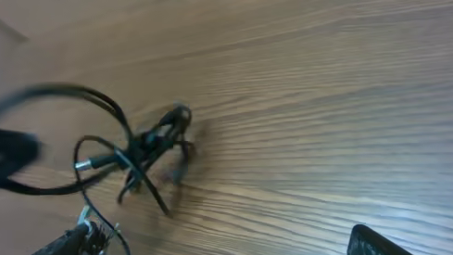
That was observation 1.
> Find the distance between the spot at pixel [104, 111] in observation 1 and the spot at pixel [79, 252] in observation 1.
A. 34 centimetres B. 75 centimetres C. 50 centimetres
C.
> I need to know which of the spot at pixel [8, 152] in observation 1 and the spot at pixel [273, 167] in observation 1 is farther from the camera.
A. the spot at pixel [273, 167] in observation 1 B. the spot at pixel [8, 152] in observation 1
A.
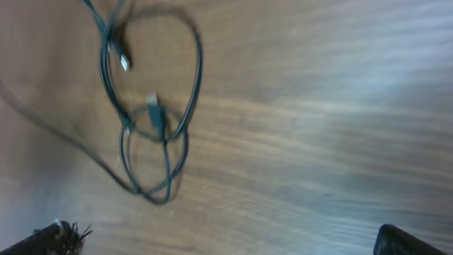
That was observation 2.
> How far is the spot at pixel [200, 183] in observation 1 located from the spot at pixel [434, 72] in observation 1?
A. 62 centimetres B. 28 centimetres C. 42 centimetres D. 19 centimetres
B.
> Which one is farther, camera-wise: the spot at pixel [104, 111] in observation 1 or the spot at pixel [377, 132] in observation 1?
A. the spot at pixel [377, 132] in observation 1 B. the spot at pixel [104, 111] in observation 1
B.
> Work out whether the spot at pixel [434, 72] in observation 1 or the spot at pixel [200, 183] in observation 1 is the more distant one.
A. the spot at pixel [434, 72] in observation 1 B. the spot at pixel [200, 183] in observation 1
B.
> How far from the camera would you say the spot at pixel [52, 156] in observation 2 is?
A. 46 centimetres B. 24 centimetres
A.
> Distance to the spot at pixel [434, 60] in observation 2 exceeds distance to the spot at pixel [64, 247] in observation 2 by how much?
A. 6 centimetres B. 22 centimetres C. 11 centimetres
C.
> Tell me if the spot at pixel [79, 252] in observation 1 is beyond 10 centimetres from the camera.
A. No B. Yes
A.
